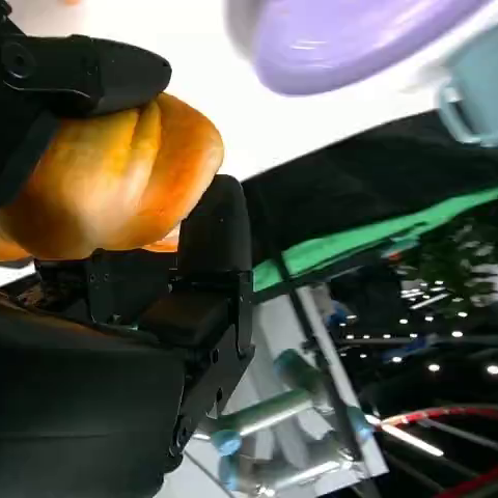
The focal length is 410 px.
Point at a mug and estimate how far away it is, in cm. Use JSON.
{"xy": [486, 67], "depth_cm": 38.9}
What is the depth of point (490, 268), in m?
3.800
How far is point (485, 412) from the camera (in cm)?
370.9
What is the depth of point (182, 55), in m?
0.252
